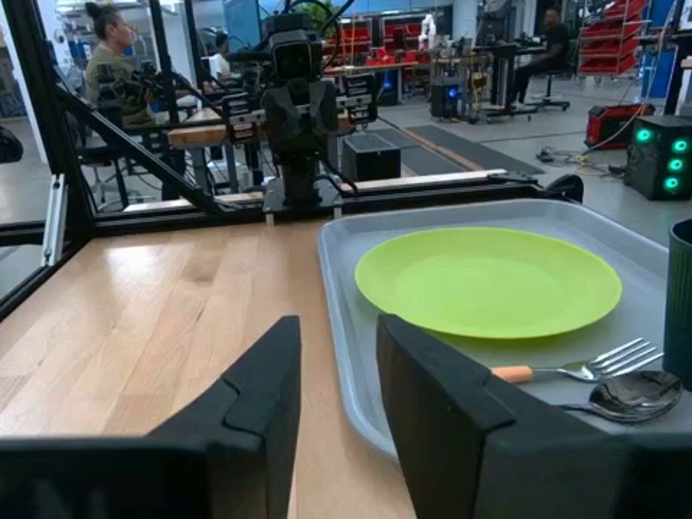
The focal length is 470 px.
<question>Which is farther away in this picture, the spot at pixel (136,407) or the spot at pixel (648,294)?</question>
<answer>the spot at pixel (648,294)</answer>
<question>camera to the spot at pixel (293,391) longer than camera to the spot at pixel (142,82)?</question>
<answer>nope</answer>
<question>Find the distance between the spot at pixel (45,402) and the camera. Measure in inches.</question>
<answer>approximately 13.4 inches</answer>
